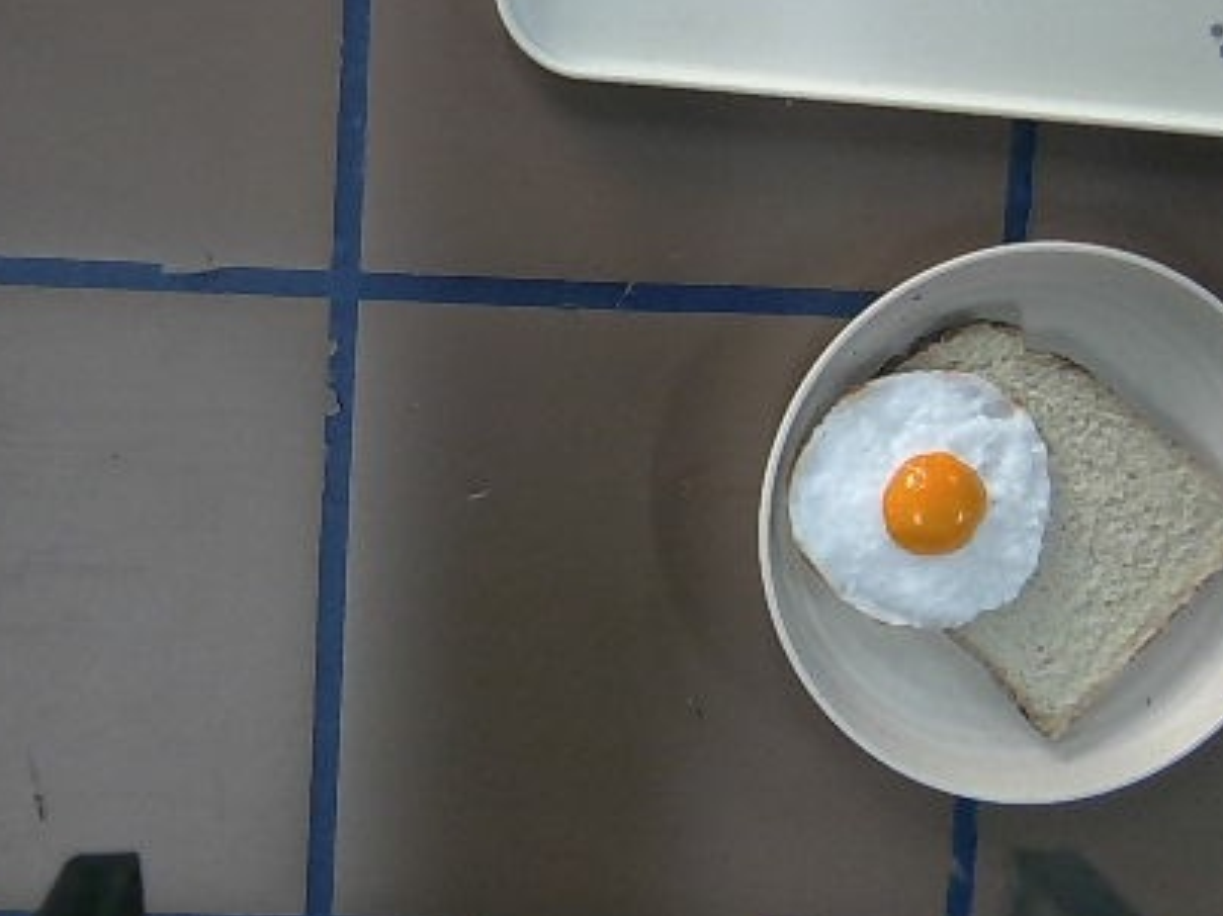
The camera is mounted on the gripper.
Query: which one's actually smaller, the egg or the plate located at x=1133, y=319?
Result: the egg
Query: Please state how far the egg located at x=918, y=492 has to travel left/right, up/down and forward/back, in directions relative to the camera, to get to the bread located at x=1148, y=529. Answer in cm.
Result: right: 8.8 cm, down: 1.5 cm and forward: 1.8 cm
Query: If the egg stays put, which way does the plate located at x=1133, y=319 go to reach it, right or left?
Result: left
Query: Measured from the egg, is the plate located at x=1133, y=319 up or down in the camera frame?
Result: up
